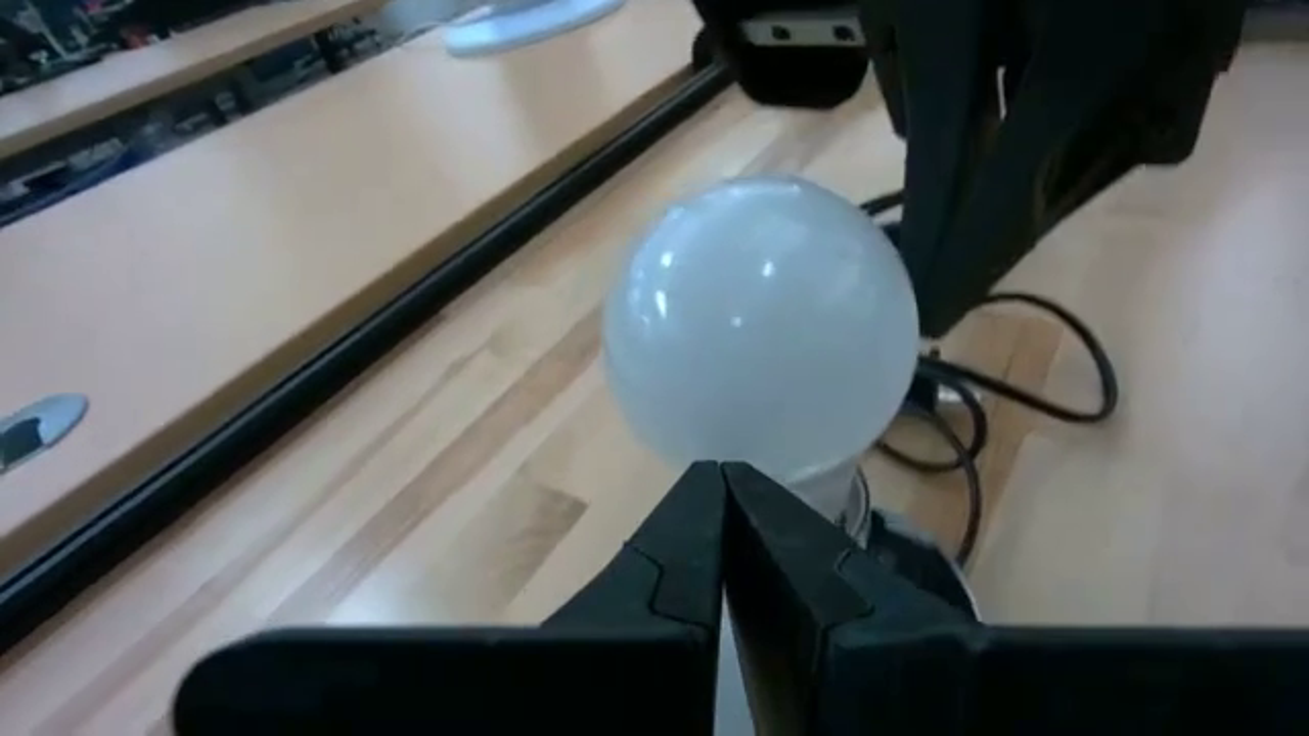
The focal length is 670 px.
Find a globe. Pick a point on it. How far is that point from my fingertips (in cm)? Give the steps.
Where the fingertips would meet: at (721, 489), depth ≈ 11.0 cm
Globe: at (763, 319), depth ≈ 10.8 cm
Ahead = object depth − fingertip depth = 10.8 − 11.0 = -0.2 cm
Right of the fingertips ≈ 0.7 cm
Down from the fingertips ≈ -2.8 cm
Distance = √(ahead² + right² + down²) = √((-0.2)² + 0.7² + (-2.8)²) = 2.9 cm
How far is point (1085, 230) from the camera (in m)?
0.338
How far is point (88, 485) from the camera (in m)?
0.355
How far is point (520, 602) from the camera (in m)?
0.245
